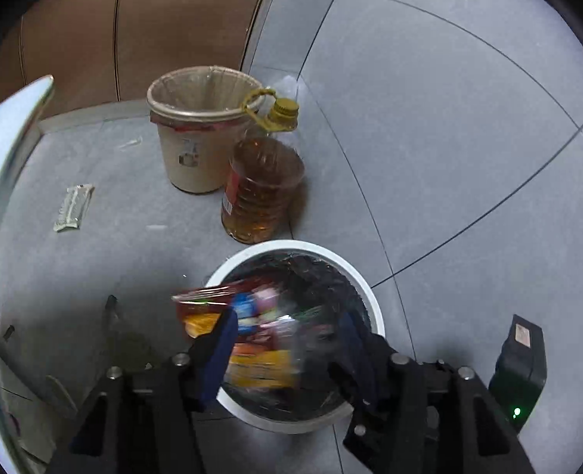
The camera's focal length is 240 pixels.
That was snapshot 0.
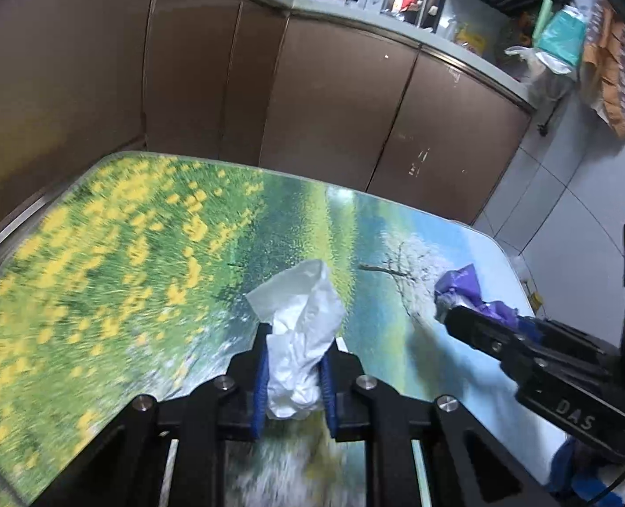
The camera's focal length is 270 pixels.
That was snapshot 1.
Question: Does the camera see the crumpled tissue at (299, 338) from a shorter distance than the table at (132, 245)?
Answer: Yes.

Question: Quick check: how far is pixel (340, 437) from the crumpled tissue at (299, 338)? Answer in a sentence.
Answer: The straight-line distance between pixel (340, 437) and the crumpled tissue at (299, 338) is 4.2 centimeters.

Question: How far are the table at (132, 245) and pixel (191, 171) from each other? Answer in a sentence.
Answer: Taking depth into account, the table at (132, 245) and pixel (191, 171) are 12.9 centimeters apart.

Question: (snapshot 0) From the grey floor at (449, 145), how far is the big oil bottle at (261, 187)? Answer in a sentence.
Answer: The distance separating the grey floor at (449, 145) and the big oil bottle at (261, 187) is roughly 31.9 centimeters.

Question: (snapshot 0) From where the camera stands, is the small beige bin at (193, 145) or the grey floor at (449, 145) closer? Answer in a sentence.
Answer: Measured from the camera, the closer of the small beige bin at (193, 145) and the grey floor at (449, 145) is the grey floor.

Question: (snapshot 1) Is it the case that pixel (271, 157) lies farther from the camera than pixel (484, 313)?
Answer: Yes.

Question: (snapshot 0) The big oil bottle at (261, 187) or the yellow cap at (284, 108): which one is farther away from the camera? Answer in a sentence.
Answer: As for the big oil bottle at (261, 187) and the yellow cap at (284, 108), the farther away is the big oil bottle.

